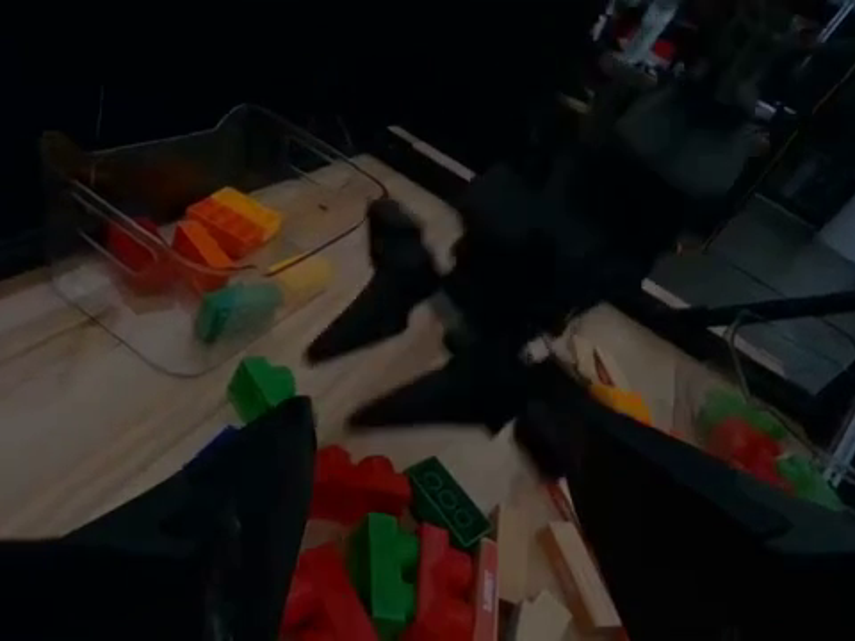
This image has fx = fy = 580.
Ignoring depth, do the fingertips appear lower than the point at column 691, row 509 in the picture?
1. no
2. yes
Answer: 1
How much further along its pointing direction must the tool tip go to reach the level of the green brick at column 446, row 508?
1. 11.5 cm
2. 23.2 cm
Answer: 2
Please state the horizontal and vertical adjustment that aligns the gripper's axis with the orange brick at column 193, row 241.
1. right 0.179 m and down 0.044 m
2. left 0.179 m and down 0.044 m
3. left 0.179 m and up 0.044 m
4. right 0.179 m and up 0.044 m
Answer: 2
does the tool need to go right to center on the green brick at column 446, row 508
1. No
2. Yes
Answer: 2
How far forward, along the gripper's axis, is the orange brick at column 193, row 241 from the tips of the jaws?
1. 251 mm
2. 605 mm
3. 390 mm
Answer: 3
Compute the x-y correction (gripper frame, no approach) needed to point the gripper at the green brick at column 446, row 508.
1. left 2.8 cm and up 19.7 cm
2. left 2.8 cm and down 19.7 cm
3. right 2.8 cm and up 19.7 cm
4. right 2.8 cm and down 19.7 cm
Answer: 4
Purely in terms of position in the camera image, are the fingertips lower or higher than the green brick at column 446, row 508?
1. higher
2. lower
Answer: 1
